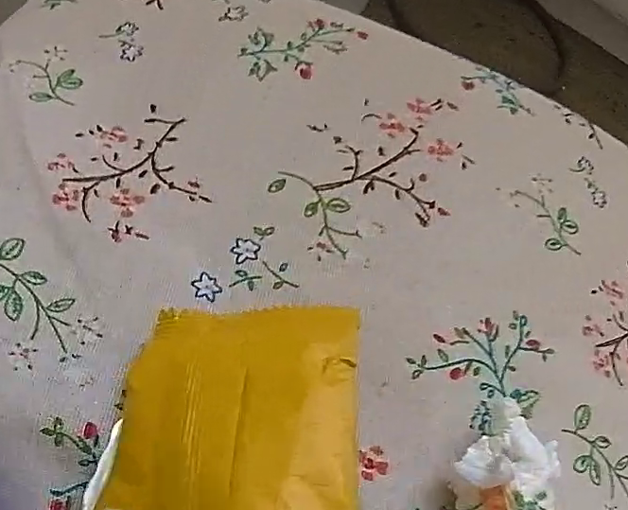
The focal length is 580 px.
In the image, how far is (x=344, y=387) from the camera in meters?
0.13

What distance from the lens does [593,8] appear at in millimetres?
703

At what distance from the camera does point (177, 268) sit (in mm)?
178

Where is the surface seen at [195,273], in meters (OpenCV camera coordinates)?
(-0.037, 0.005, 0.179)

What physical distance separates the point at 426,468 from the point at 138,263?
10.8cm

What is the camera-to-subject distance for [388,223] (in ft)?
0.66

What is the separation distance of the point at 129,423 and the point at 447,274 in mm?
117

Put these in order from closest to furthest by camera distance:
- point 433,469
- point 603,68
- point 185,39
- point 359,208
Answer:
point 433,469 → point 359,208 → point 185,39 → point 603,68

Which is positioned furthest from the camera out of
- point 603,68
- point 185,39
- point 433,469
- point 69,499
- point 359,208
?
point 603,68

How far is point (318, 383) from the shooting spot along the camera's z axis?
131mm

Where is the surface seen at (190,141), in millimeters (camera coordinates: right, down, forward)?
(-43, -41, 201)

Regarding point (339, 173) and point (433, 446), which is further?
point (339, 173)

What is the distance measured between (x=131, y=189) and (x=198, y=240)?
0.097 feet

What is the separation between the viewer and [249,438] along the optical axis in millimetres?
118

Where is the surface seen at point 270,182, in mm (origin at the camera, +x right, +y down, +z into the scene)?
(-14, -25, 199)

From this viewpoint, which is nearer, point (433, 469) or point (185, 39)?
point (433, 469)

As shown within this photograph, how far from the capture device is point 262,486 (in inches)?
4.32

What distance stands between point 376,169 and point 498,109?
0.07m

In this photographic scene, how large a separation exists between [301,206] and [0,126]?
0.11 meters

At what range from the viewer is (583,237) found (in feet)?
0.73

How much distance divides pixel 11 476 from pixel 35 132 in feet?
0.39

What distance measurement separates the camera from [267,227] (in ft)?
0.63

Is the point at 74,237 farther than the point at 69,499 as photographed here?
Yes
